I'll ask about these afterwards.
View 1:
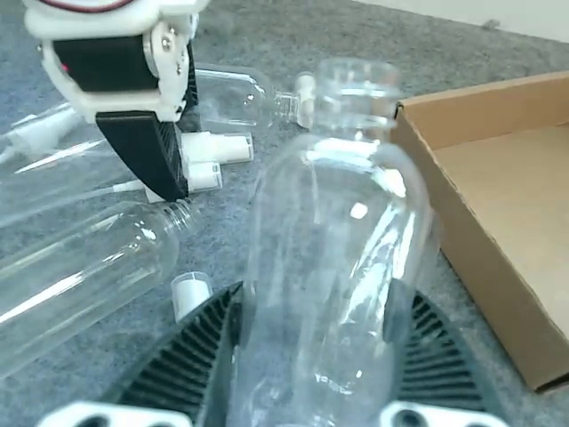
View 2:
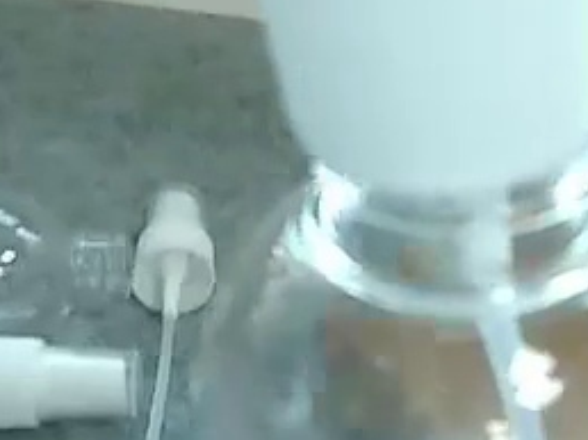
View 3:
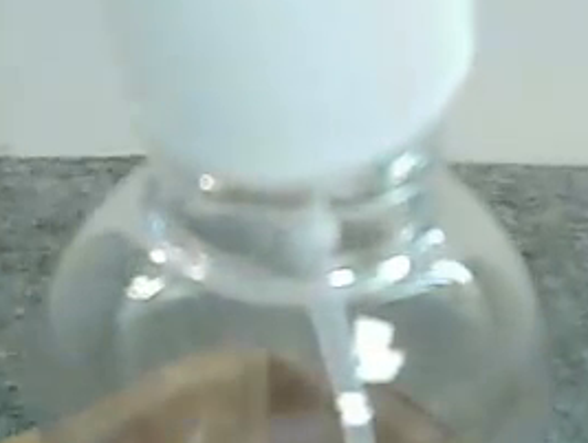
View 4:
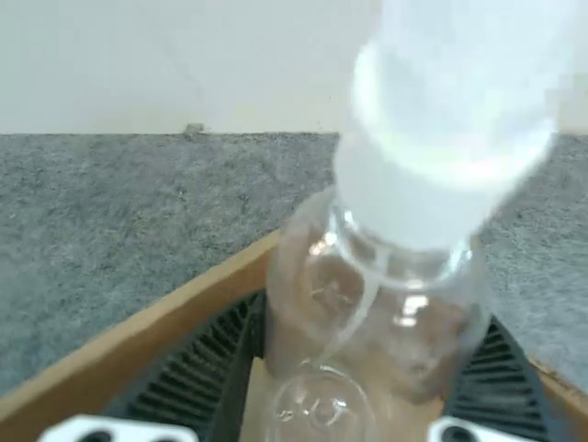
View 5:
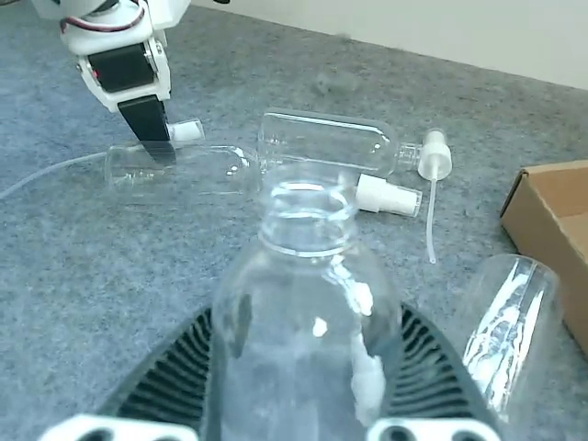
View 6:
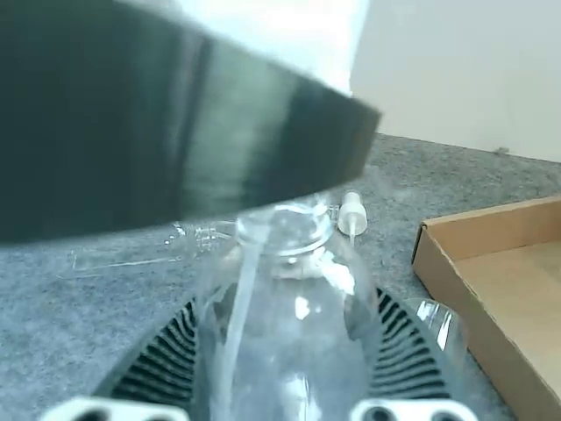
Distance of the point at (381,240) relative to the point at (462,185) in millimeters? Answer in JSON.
{"result_mm": 118}
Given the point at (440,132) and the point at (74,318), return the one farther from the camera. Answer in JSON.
{"result": "point at (440,132)"}
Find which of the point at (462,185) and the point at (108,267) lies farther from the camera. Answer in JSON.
{"result": "point at (462,185)"}
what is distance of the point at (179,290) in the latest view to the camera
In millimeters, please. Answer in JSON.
{"result_mm": 275}
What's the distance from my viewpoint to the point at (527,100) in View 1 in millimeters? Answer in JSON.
{"result_mm": 253}
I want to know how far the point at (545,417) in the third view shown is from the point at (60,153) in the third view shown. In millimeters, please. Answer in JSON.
{"result_mm": 144}
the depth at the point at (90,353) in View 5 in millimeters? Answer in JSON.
{"result_mm": 209}
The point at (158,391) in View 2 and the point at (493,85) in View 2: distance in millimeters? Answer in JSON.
{"result_mm": 224}
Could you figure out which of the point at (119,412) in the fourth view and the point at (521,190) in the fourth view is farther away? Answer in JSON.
{"result": "point at (521,190) in the fourth view"}
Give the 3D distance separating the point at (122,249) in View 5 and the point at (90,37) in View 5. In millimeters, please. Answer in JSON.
{"result_mm": 121}
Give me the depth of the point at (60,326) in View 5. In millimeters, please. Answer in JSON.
{"result_mm": 220}
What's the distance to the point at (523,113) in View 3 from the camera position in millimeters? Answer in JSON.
{"result_mm": 279}
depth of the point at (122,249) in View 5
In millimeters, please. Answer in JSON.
{"result_mm": 257}
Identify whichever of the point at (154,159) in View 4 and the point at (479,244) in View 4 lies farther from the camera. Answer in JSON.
{"result": "point at (154,159) in View 4"}
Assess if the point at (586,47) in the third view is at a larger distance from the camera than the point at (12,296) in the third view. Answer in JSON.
{"result": true}
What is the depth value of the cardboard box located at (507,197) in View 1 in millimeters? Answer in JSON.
{"result_mm": 237}
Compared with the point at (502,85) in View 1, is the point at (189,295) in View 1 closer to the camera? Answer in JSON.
{"result": true}
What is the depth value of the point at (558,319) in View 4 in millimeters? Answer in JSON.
{"result_mm": 173}
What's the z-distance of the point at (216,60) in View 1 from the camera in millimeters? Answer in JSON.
{"result_mm": 319}
